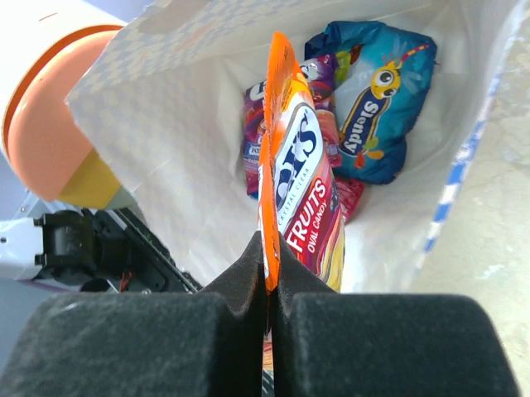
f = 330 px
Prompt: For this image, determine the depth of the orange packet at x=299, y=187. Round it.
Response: 0.15 m

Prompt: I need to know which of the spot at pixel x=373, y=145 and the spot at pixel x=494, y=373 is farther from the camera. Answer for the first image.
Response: the spot at pixel x=373, y=145

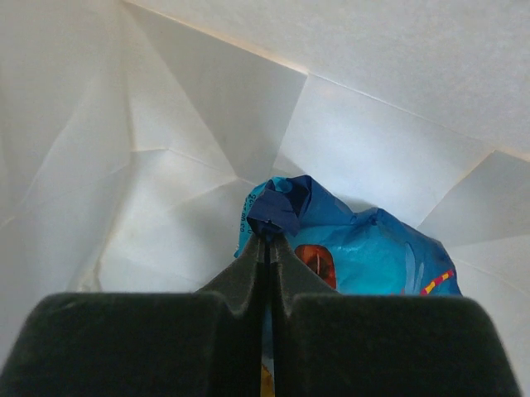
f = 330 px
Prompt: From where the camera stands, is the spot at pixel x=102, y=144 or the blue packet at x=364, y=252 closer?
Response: the blue packet at x=364, y=252

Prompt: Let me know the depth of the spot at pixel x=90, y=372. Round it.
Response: 0.03 m

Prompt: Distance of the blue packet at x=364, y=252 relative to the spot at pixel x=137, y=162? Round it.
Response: 0.16 m

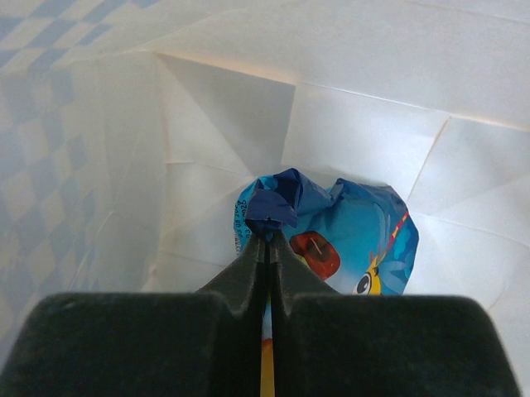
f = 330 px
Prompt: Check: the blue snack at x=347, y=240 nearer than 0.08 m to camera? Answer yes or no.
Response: no

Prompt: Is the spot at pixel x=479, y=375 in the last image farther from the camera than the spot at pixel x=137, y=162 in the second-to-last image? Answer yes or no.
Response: no

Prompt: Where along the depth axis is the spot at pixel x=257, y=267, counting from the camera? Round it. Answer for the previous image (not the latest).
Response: 0.10 m

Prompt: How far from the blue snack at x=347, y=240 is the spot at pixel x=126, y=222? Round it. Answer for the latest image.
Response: 0.19 m

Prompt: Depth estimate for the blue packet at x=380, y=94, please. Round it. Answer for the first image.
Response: 0.35 m

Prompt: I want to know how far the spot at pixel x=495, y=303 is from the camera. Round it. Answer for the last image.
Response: 0.25 m

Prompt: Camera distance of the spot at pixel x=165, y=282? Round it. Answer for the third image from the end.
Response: 0.48 m

